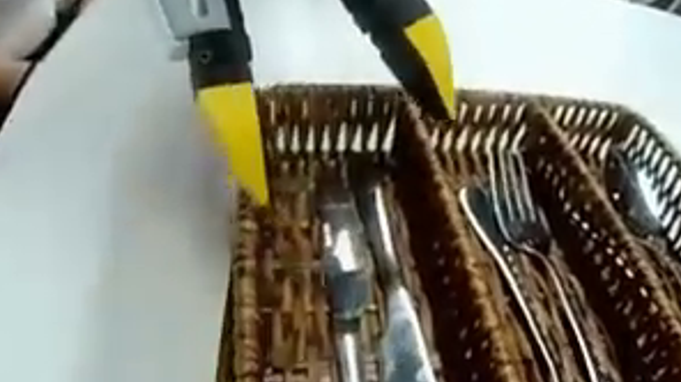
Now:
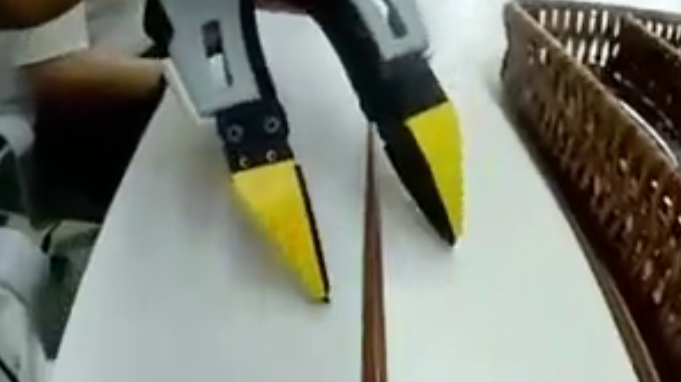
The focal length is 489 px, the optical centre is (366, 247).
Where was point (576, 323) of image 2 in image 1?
out of view
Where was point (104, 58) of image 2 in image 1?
out of view
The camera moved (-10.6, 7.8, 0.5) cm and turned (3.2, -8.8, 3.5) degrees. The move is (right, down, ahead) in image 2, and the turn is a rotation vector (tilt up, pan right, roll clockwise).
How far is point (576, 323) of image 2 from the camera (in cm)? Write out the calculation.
Match in image 1: out of view, so can't triangulate
Depth by eye ~ 14.9 cm
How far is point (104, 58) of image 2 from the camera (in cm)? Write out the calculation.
Match in image 1: out of view, so can't triangulate
Depth by eye ~ 62.5 cm
